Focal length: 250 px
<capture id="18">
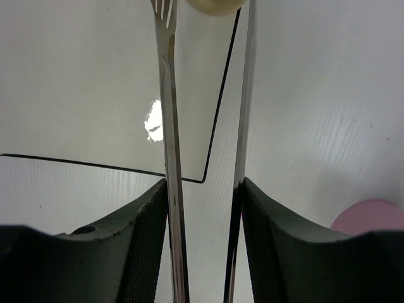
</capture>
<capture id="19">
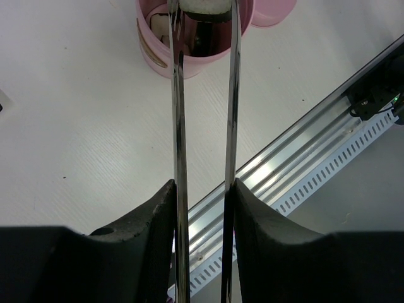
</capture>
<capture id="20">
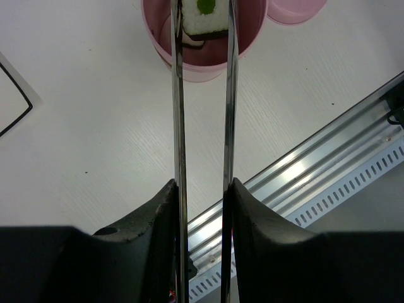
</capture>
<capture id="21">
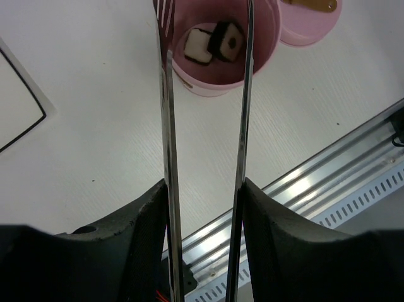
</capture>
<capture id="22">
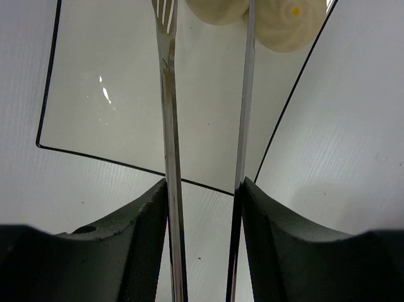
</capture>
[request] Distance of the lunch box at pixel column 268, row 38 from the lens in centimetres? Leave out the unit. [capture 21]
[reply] 23.5
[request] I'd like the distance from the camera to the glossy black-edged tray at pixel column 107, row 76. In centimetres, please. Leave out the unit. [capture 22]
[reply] 22.6
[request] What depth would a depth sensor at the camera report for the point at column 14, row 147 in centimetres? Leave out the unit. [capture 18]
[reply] 24.2
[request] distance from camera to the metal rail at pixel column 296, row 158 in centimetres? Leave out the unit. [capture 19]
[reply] 43.5
